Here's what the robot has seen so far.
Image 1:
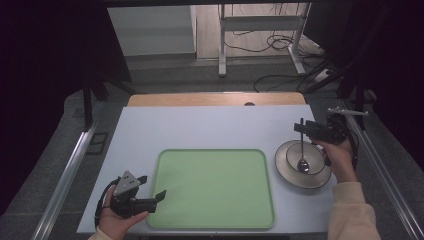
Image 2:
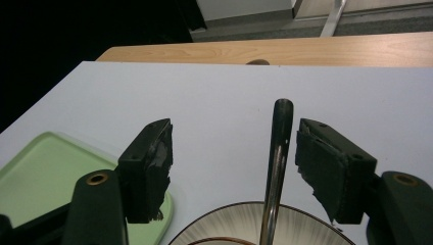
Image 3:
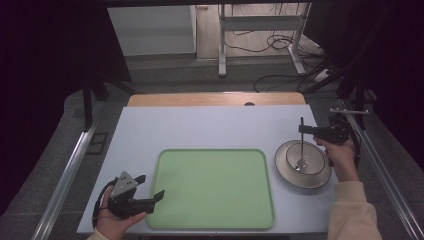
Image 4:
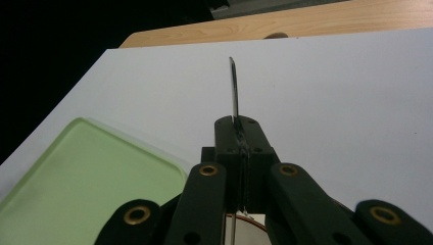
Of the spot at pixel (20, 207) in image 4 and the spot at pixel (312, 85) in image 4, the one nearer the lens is the spot at pixel (312, 85) in image 4.
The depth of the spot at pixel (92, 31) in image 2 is 1115 mm.
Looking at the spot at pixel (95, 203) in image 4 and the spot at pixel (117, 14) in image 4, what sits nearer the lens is the spot at pixel (95, 203) in image 4.
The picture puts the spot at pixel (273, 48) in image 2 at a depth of 398 mm.
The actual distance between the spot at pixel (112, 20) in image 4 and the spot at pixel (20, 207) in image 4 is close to 1022 mm.
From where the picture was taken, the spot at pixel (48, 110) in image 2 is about 516 mm away.
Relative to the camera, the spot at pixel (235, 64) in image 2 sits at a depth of 371 mm.
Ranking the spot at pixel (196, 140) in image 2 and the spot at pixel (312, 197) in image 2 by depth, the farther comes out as the spot at pixel (196, 140) in image 2.
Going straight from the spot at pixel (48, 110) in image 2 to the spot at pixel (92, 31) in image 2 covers 775 mm.
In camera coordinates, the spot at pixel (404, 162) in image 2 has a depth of 191 mm.
